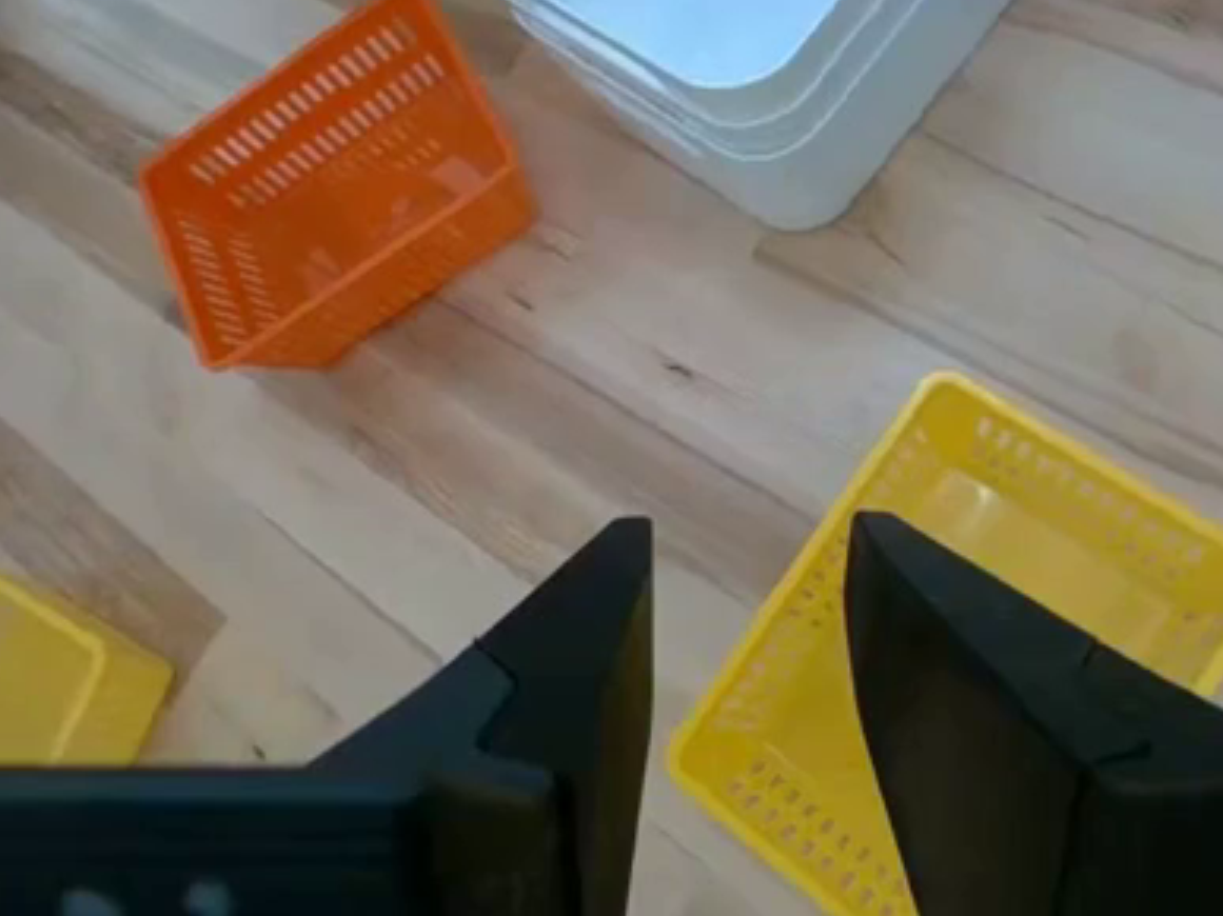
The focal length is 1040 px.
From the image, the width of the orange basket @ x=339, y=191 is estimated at 10.9 cm.
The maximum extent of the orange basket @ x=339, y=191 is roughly 15.6 cm.
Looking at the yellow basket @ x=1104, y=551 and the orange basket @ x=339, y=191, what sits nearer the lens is the yellow basket.
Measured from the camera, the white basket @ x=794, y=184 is 37.1 cm away.
